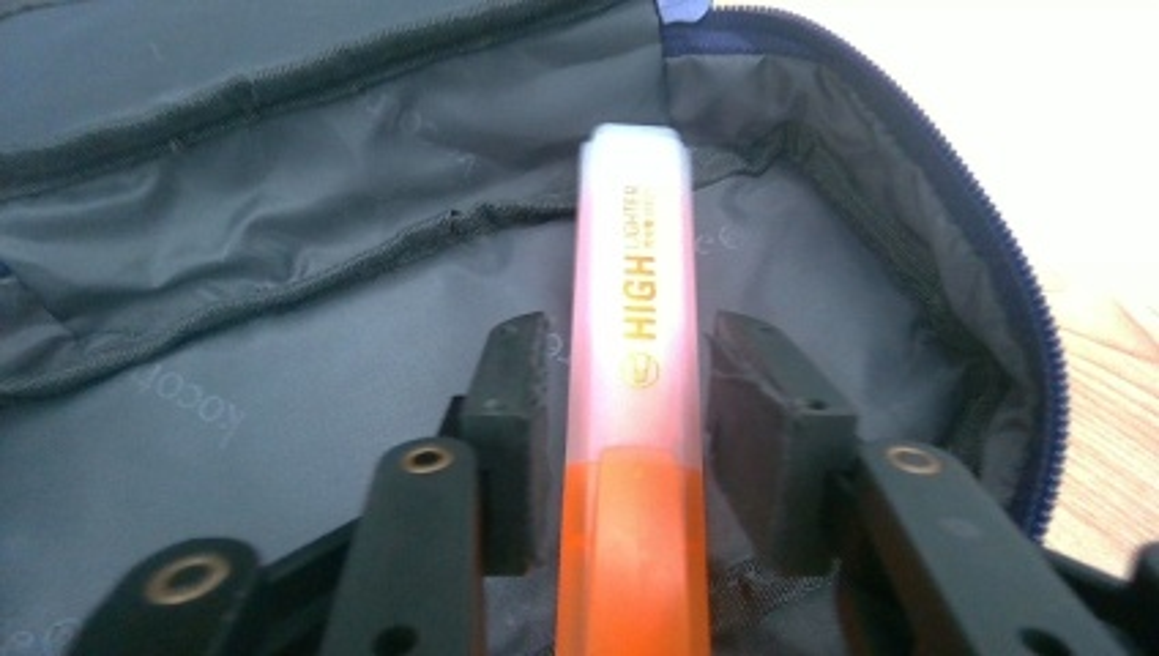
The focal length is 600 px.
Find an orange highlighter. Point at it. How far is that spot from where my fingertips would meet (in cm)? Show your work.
Where the fingertips would meet: pixel (625, 362), depth ≈ 11.2 cm
Orange highlighter: pixel (632, 411), depth ≈ 8.8 cm
Forward = object depth − fingertip depth = 8.8 − 11.2 = -2.4 cm
Right of the fingertips ≈ -0.1 cm
Down from the fingertips ≈ 0.6 cm
Total distance = √(forward² + right² + down²) = √((-2.4)² + (-0.1)² + 0.6²) = 2.5 cm
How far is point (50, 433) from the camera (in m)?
0.122
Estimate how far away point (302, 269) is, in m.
0.139
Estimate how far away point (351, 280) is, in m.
0.138
